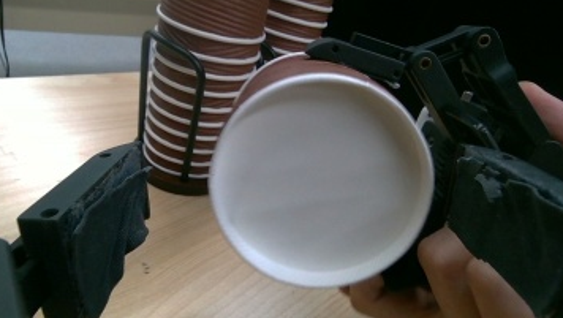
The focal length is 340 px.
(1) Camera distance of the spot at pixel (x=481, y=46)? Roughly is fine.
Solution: approximately 0.14 m
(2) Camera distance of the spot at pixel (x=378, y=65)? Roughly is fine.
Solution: approximately 0.14 m
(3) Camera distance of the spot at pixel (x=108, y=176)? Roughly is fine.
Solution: approximately 0.08 m
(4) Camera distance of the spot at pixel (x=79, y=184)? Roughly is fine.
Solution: approximately 0.07 m
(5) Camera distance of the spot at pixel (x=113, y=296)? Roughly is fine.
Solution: approximately 0.21 m
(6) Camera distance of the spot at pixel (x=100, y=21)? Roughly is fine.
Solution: approximately 1.46 m
